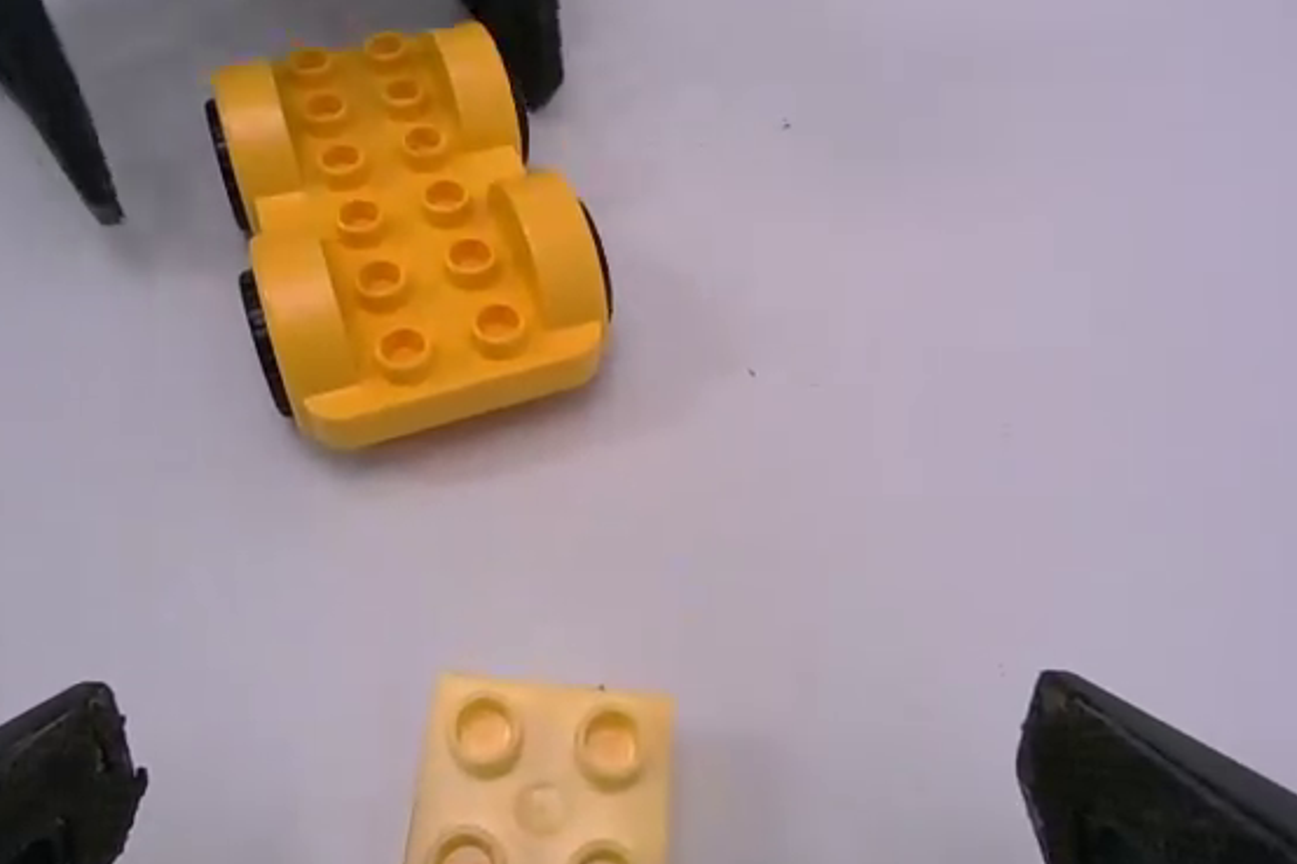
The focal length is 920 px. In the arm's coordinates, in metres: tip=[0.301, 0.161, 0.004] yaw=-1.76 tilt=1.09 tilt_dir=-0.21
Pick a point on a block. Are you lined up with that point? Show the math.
Block: pixel (537, 841)
Where the gripper would land if lowered vertically: (567, 786)
Error right in the image ≈ -0.004 m
Error up in the image ≈ -0.006 m
Image right, in the arm's axes = (cos(yaw), sin(yaw)) = (cos(-1.76), sin(-1.76)) = (-0.188, -0.982)
Image up, in the arm's axes = (-sin(yaw), cos(yaw)) = (0.982, -0.188)
Move = error right × image right + error up × image up = -0.004 × (-0.188, -0.982) + (-0.006) × (0.982, -0.188) = (-0.005, 0.005) m
Goal = tip + move = (0.301, 0.161) + (-0.005, 0.005) = (0.296, 0.166) m
Distance to move = √((-0.005)² + 0.005²) = 0.007 m
Lined up (within 0.02 m)? 0.007 < 0.02, so yes
